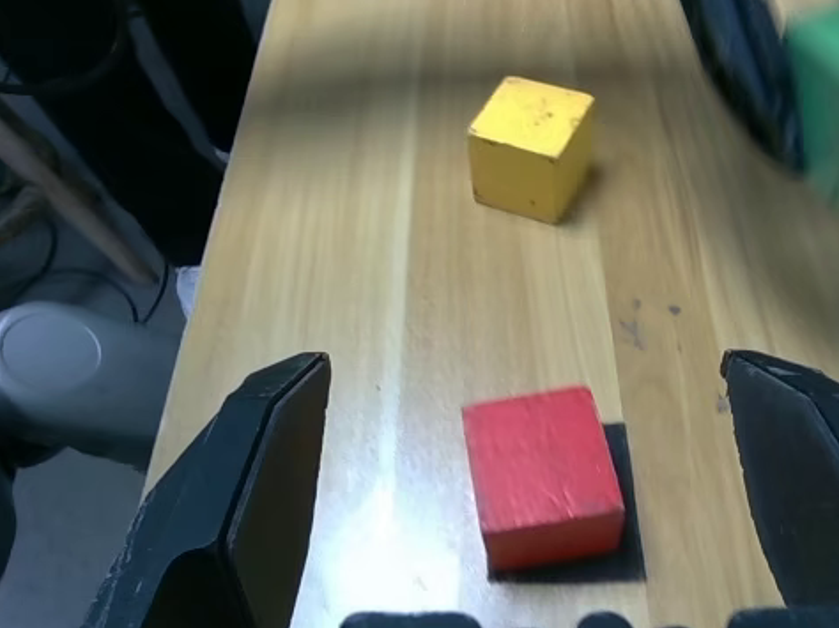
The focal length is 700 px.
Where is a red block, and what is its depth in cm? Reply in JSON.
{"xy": [544, 478], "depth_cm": 18.8}
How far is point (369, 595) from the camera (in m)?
0.213
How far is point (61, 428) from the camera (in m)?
0.433
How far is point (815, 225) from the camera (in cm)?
27.4
